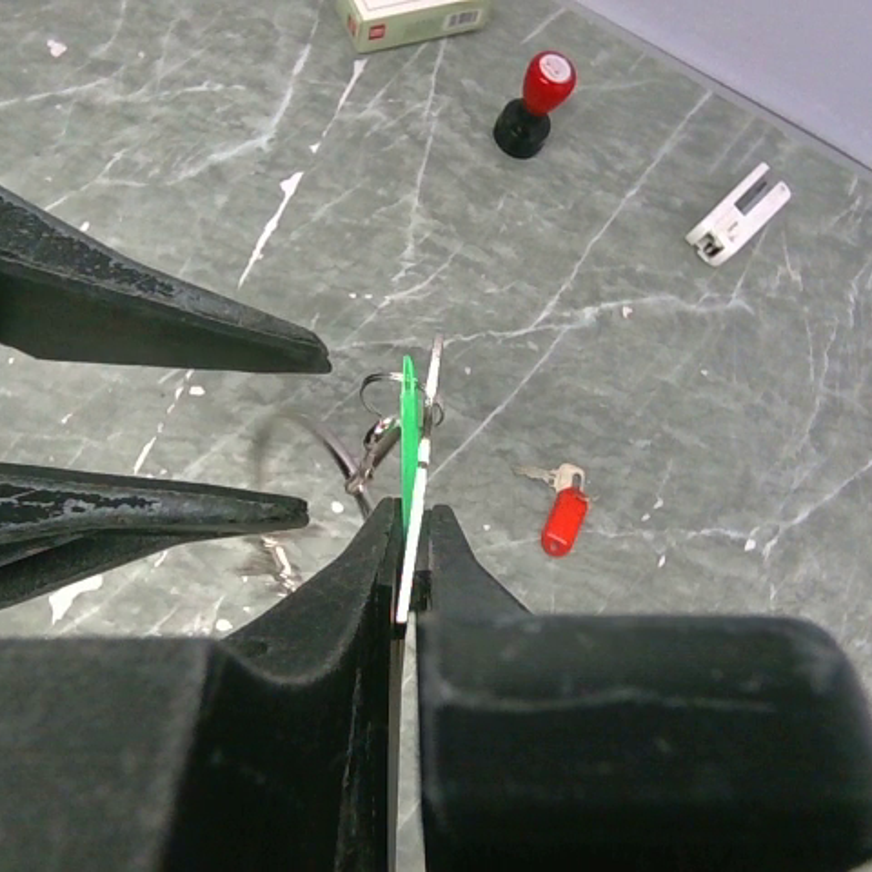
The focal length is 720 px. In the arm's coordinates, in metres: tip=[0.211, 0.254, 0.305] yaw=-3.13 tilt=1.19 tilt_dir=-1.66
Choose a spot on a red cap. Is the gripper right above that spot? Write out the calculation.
Red cap: at (551, 77)
Spot straight below the gripper: (323, 600)
Error right in the image ≈ 0.131 m
Error up in the image ≈ 0.348 m
Image right, in the arm's axes = (cos(yaw), sin(yaw)) = (cos(-3.13), sin(-3.13)) = (-1.000, -0.012)
Image up, in the arm's axes = (-sin(yaw), cos(yaw)) = (0.012, -1.000)
Move = error right × image right + error up × image up = 0.131 × (-1.000, -0.012) + 0.348 × (0.012, -1.000) = (-0.127, -0.350) m
New position = tip + move = (0.211, 0.254) + (-0.127, -0.350) = (0.084, -0.096) m
Length of the move = √((-0.127)² + (-0.350)²) = 0.372 m
Lined up (within 0.02 m)? 0.372 ≥ 0.02, so no
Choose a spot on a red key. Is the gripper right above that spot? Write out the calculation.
Red key: at (560, 535)
Spot straight below the gripper: (323, 600)
Error right in the image ≈ 0.153 m
Error up in the image ≈ 0.045 m
Image right, in the arm's axes = (cos(yaw), sin(yaw)) = (cos(-3.13), sin(-3.13)) = (-1.000, -0.012)
Image up, in the arm's axes = (-sin(yaw), cos(yaw)) = (0.012, -1.000)
Move = error right × image right + error up × image up = 0.153 × (-1.000, -0.012) + 0.045 × (0.012, -1.000) = (-0.152, -0.047) m
New position = tip + move = (0.211, 0.254) + (-0.152, -0.047) = (0.059, 0.207) m
Length of the move = √((-0.152)² + (-0.047)²) = 0.159 m
Lined up (within 0.02 m)? 0.159 ≥ 0.02, so no
